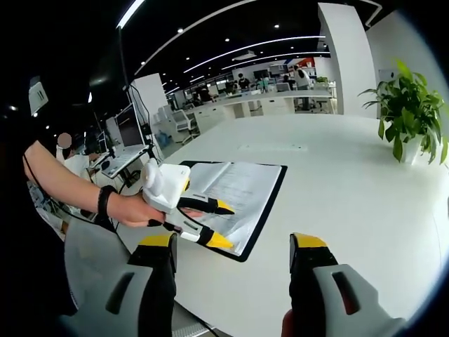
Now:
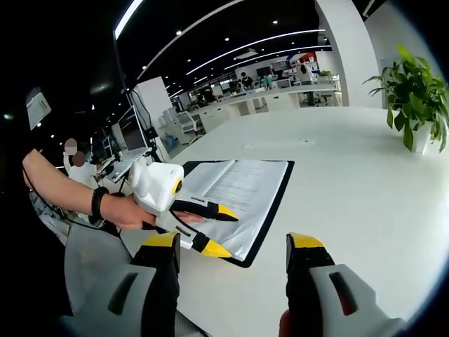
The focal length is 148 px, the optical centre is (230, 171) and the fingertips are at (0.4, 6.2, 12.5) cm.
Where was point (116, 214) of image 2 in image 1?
[124, 212]
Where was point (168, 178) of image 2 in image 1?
[179, 179]
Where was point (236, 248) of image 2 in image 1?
[233, 244]
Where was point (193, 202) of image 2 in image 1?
[195, 198]
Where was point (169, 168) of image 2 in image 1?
[179, 169]
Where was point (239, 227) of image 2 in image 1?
[236, 224]
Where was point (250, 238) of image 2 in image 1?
[246, 235]
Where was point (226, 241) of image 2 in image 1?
[227, 236]
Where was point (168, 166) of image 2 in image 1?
[178, 167]
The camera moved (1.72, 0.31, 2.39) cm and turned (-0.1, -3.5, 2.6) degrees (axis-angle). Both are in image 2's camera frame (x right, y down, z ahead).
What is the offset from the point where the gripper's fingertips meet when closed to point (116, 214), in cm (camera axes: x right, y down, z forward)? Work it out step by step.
Match in image 1: (124, 212)
Lens distortion: too large to triangulate
Estimated depth ≈ 19.0 cm
Right of the camera ≈ -19.6 cm
Down from the camera ≈ 7.3 cm
From the fingertips = (right, down, depth) - fingertips = (-19.6, 7.3, 19.0) - (0.4, 6.2, 12.5) = (-20.0, 1.1, 6.5) cm
Between the fingers? no
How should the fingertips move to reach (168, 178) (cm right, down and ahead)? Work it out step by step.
Match in image 1: (179, 179)
Lens distortion: too large to triangulate
Estimated depth ≈ 18.4 cm
Right of the camera ≈ -8.2 cm
Down from the camera ≈ 0.9 cm
From the fingertips = (right, down, depth) - fingertips = (-8.2, 0.9, 18.4) - (0.4, 6.2, 12.5) = (-8.6, -5.3, 5.9) cm
Between the fingers? no
